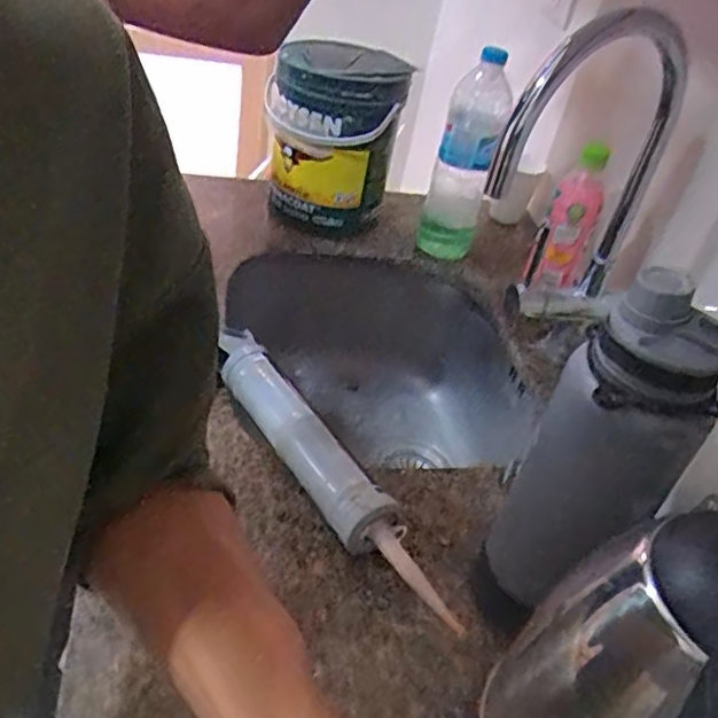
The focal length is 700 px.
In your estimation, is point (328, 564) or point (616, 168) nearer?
point (328, 564)

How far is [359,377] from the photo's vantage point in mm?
1077

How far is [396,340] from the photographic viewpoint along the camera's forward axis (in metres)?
1.068

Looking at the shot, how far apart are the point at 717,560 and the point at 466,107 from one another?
0.716 m

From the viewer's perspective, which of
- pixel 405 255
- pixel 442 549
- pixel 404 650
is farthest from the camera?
pixel 405 255

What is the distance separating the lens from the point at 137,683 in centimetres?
47.1

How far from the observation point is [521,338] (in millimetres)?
868

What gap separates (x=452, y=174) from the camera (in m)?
0.942

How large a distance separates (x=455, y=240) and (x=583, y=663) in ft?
2.208

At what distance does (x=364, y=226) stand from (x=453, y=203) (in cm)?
12.8

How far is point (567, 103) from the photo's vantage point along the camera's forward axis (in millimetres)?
1046

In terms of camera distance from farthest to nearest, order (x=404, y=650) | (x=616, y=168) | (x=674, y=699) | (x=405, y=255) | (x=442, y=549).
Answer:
(x=405, y=255), (x=616, y=168), (x=442, y=549), (x=404, y=650), (x=674, y=699)

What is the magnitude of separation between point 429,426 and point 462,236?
0.282m

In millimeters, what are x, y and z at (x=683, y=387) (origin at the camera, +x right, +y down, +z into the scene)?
(173, 15, 375)

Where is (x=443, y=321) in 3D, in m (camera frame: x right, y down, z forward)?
(0.122, -0.054, 1.011)

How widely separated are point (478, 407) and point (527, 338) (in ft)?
0.519

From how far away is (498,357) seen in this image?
0.910 m

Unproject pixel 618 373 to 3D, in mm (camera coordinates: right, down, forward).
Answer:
(148, 8, 400)

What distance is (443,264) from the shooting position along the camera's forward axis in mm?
988

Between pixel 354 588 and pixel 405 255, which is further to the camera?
pixel 405 255

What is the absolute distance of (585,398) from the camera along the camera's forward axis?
0.410 metres

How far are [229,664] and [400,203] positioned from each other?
0.876 metres
